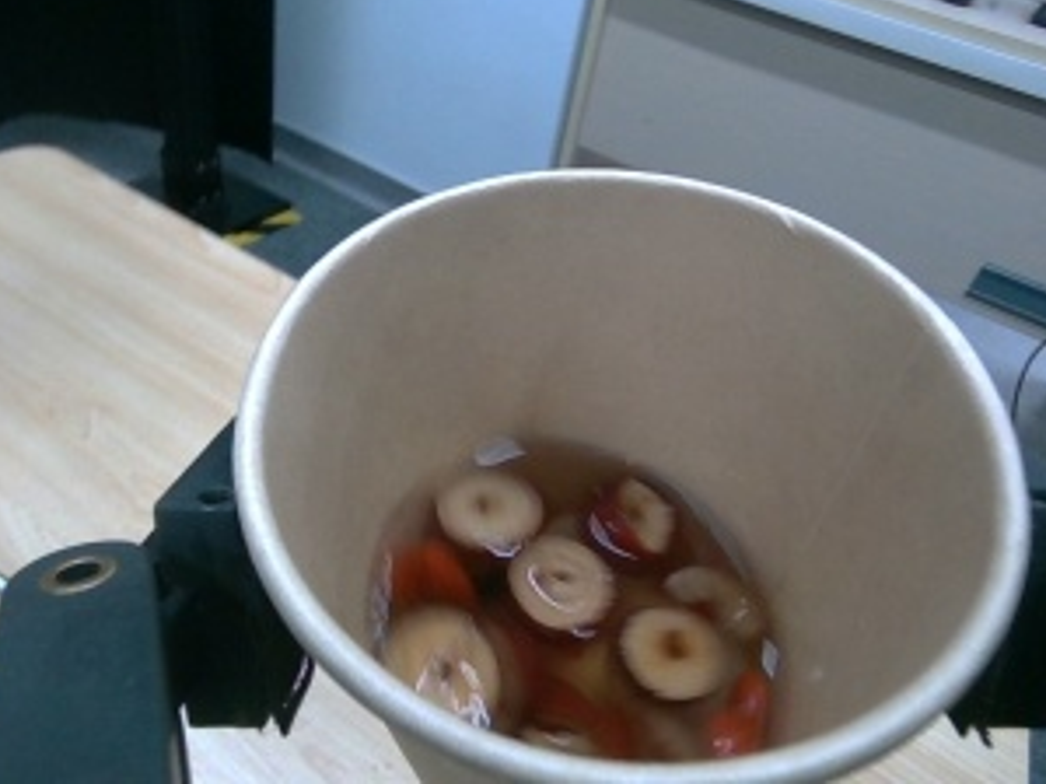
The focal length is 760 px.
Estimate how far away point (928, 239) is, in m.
1.29
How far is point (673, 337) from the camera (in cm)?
11.8
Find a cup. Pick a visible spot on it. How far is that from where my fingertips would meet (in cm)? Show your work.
Where the fingertips would meet: pixel (586, 408), depth ≈ 11.2 cm
Cup: pixel (624, 313), depth ≈ 11.9 cm
Forward = object depth − fingertip depth = 11.9 − 11.2 = 0.7 cm
Right of the fingertips ≈ 0.6 cm
Down from the fingertips ≈ -1.4 cm
Straight-line distance = √(forward² + right² + down²) = √(0.7² + 0.6² + (-1.4)²) = 1.7 cm
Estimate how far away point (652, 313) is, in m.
0.12
